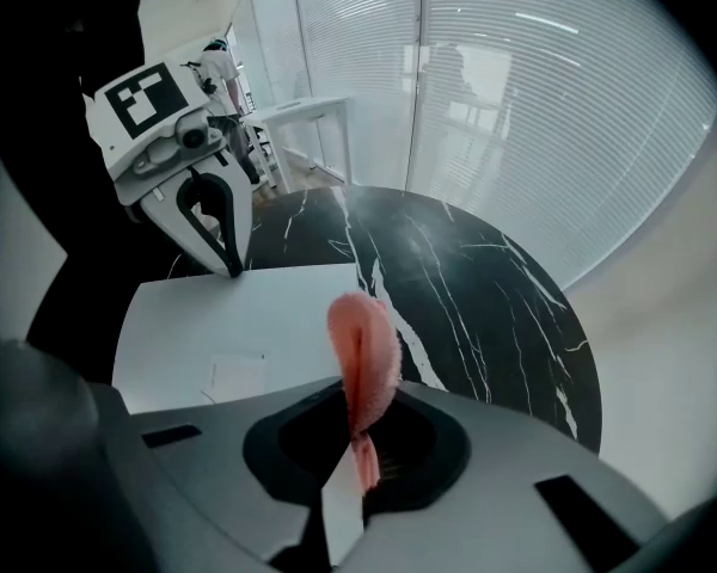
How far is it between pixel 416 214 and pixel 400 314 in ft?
0.568

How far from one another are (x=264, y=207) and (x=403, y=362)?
0.360m

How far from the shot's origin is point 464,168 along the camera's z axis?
712 millimetres

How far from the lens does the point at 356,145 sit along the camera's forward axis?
1140 mm

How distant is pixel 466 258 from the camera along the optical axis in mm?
222

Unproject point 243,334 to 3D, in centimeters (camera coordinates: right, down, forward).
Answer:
(-9.4, 3.9, 13.0)

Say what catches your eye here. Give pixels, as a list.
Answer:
- pink cloth (365, 342)

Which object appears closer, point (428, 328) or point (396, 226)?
point (428, 328)

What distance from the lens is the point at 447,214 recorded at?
0.877 feet

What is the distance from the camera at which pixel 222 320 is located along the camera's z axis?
13.6 centimetres

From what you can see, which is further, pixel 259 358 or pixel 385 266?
pixel 385 266

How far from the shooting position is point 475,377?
15.2 cm

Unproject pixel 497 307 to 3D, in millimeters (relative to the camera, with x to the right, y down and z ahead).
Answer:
(170, 25, 185)

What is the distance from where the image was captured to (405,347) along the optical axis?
17.6 centimetres

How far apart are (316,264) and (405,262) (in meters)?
0.118

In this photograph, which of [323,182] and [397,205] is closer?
[397,205]

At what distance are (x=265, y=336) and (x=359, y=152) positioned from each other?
148.2cm

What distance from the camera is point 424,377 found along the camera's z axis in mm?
159
